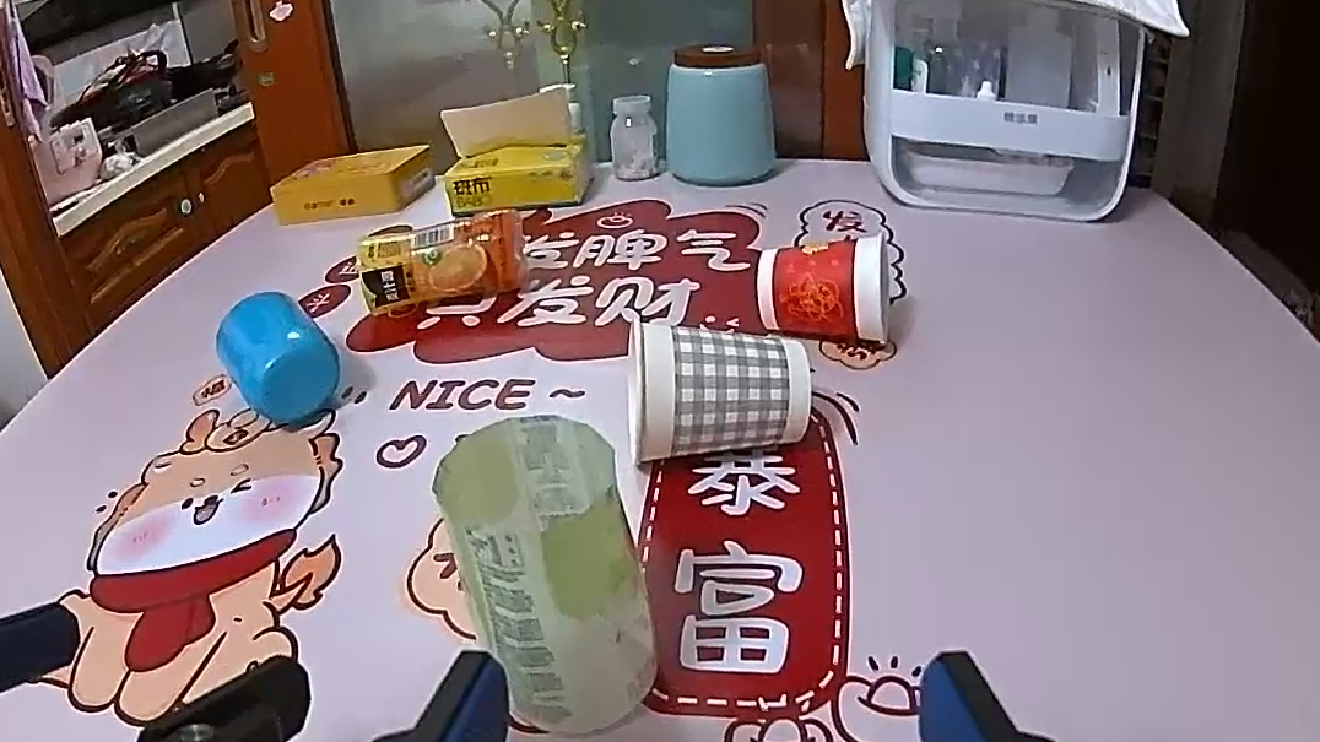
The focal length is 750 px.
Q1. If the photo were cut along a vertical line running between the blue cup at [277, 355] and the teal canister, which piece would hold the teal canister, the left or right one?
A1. right

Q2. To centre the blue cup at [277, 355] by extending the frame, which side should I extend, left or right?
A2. left

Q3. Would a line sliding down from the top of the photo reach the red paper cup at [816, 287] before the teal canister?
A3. no

